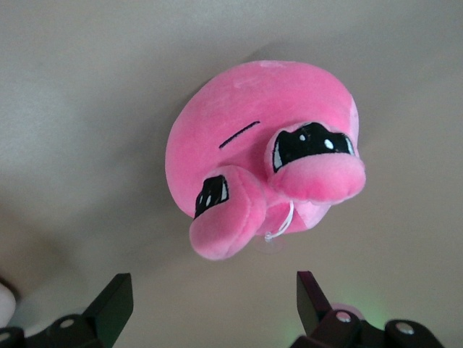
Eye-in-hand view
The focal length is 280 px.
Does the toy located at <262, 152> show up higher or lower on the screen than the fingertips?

higher

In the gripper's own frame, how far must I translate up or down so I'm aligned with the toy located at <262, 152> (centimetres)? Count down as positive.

-7.2

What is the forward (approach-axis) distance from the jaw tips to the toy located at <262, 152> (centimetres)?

2.4

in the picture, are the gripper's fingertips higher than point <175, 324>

yes

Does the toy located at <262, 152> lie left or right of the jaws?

right

